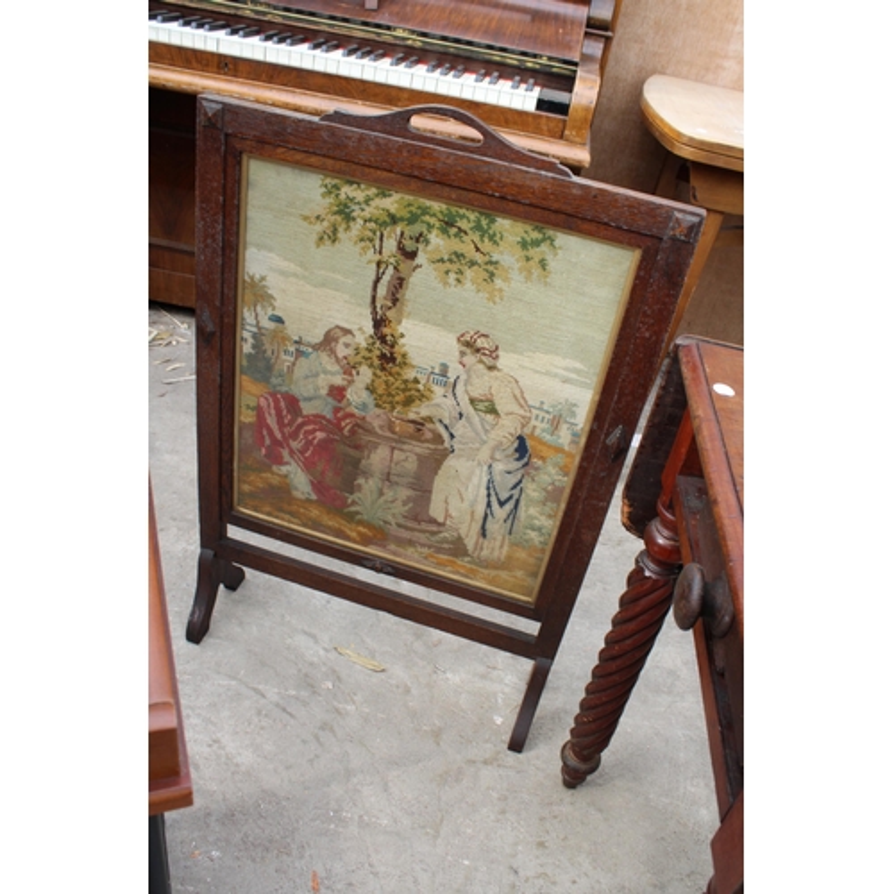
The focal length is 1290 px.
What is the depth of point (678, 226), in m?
1.480
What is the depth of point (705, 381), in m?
1.552
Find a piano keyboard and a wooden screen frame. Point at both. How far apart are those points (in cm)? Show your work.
Piano keyboard: pixel (353, 59), depth ~ 234.5 cm
Wooden screen frame: pixel (476, 188), depth ~ 151.9 cm
Gap in the image plane ~ 45.0 cm
Depth gap = 234.5 - 151.9 = 82.6 cm
Total distance = sqrt(gap in the image plane**2 + depth gap**2) = sqrt(45.0**2 + 82.6**2) = 94.1 cm
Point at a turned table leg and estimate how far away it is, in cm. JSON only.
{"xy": [623, 648], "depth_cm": 175.2}
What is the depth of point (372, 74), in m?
2.343
